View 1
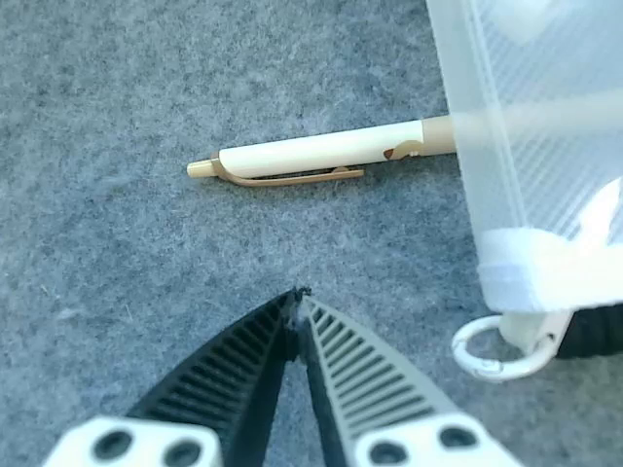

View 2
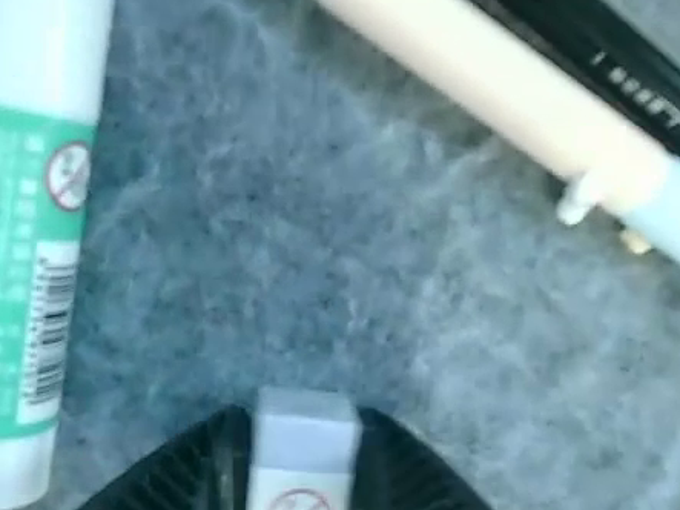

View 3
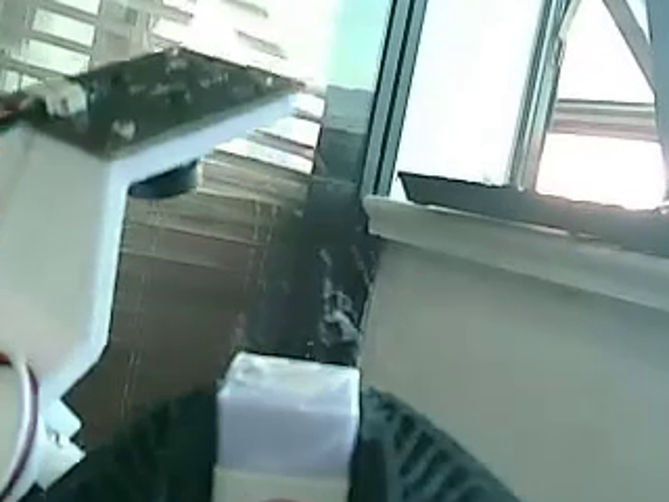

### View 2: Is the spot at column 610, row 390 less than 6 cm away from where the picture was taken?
Nope.

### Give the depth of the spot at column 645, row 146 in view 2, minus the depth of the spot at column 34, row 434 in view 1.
-4.3 cm.

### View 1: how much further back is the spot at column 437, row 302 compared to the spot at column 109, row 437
5.1 cm.

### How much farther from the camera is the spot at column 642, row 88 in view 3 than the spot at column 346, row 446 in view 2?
90.7 cm.

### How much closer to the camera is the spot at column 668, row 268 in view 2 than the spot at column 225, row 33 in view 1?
3.3 cm.

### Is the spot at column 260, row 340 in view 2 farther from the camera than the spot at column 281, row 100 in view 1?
Nope.

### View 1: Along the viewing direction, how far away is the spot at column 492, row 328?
12.2 cm.

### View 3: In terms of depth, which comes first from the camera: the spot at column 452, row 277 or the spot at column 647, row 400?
The spot at column 647, row 400.

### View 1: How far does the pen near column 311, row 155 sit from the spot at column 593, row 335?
9.2 cm.

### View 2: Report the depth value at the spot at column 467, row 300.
11.5 cm.

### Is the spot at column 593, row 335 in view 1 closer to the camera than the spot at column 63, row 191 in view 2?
Nope.

